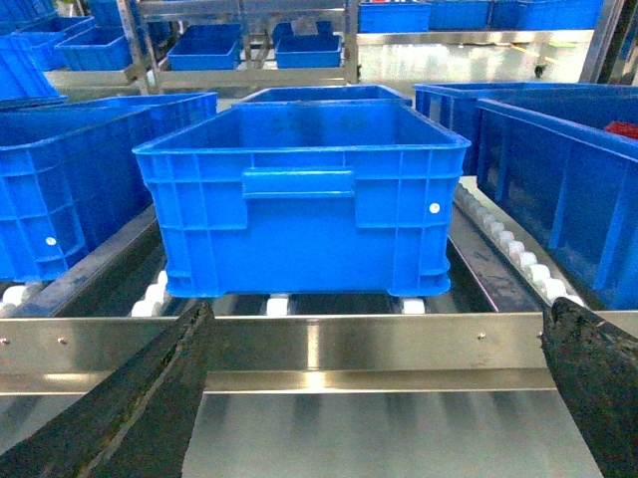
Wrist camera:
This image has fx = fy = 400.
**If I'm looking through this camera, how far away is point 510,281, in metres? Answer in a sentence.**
Looking through the camera, point 510,281 is about 0.42 metres away.

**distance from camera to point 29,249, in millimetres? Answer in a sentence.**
The distance from the camera to point 29,249 is 450 millimetres.

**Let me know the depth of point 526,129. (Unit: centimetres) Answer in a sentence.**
The distance between the lens and point 526,129 is 58 centimetres.

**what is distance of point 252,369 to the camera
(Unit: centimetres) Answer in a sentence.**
In this image, the depth of point 252,369 is roughly 40 centimetres.

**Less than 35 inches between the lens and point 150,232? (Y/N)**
Y

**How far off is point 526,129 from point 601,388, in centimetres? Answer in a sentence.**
The distance of point 601,388 from point 526,129 is about 59 centimetres.

